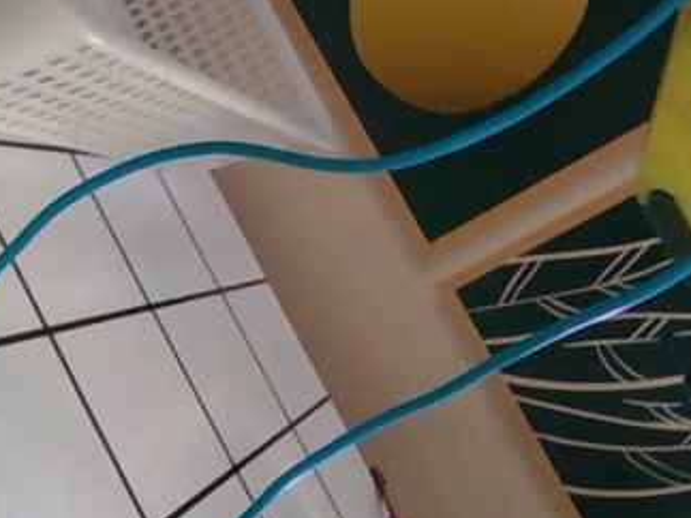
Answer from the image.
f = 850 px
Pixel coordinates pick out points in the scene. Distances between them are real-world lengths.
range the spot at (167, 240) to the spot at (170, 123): 9.8 cm
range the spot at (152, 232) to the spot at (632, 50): 37.6 cm
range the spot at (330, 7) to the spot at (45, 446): 48.2 cm
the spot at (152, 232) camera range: 50.9 cm
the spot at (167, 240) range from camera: 52.3 cm
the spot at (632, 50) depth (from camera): 64.9 cm
